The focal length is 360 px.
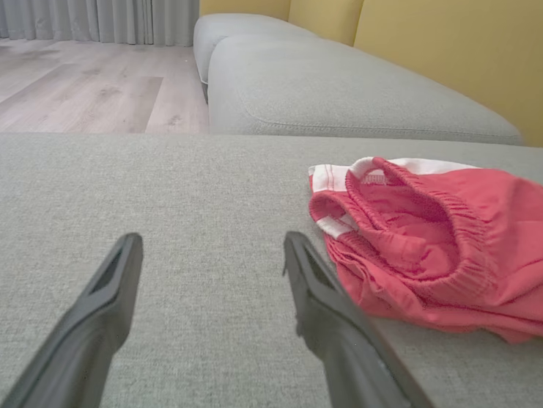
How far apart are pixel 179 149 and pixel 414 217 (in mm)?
231

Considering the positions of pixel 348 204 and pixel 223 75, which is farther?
pixel 223 75

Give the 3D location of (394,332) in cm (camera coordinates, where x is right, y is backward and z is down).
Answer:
(6.3, -19.5, 6.6)

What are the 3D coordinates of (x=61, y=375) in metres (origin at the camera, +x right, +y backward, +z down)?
(-0.036, -0.056, 0.030)

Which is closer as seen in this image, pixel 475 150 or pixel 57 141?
pixel 57 141

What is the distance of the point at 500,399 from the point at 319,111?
539mm

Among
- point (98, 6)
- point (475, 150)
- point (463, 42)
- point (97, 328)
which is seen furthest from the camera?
point (98, 6)

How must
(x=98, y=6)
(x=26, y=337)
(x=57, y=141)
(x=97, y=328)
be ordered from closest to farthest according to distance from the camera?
(x=97, y=328) → (x=26, y=337) → (x=57, y=141) → (x=98, y=6)

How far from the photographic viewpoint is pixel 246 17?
215.0cm

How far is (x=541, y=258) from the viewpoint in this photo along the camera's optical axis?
0.20 m

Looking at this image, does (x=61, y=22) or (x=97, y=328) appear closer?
(x=97, y=328)

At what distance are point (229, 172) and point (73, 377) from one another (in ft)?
0.89

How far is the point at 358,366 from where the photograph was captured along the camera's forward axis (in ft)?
0.23

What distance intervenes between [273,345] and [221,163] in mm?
199

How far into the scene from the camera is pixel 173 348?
0.542 feet

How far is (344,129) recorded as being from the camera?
641 mm

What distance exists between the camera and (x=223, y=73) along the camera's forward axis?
1.02m

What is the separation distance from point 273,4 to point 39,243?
9.204ft

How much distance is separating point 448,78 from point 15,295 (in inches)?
43.89

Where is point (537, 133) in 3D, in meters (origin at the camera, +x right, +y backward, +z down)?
(0.517, -0.781, -0.138)

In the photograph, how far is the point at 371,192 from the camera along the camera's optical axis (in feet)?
0.80

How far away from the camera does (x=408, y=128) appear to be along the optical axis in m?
0.67

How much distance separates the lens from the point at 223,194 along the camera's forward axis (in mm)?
285
